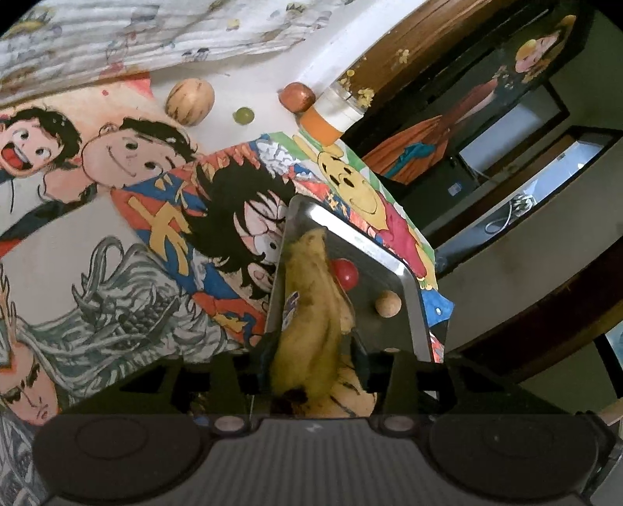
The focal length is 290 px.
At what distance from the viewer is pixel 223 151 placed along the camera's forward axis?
27.1cm

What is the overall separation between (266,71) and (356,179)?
255 millimetres

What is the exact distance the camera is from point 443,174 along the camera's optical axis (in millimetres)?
1509

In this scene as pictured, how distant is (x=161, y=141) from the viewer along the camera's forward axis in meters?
0.215

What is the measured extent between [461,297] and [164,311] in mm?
1489

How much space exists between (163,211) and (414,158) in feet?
3.671

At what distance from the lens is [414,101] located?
0.690m

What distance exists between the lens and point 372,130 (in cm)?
78.5

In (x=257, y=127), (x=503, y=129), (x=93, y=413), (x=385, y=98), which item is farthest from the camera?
(x=503, y=129)

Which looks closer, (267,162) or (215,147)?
(215,147)

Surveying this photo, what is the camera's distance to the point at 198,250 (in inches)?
7.35

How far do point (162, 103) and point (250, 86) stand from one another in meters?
0.222

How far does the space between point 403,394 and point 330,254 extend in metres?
0.231

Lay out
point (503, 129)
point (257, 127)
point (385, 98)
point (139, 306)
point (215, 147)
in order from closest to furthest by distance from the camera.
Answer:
point (139, 306) < point (215, 147) < point (257, 127) < point (385, 98) < point (503, 129)

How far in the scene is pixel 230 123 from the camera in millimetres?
316

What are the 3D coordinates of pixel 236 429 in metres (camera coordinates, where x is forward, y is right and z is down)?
(0.053, -0.016, 0.034)

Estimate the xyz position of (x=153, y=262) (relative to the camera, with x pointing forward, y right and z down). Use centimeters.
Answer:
(15.4, -9.6, -0.5)

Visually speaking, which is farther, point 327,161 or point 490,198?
point 490,198

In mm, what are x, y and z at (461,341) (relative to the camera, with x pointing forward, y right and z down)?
(1101, 632, 308)

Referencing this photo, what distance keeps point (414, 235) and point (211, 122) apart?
1.457 feet

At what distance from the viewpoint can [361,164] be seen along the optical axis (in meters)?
0.559

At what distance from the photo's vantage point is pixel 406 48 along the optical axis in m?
0.420

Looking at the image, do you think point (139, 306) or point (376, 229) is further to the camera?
point (376, 229)
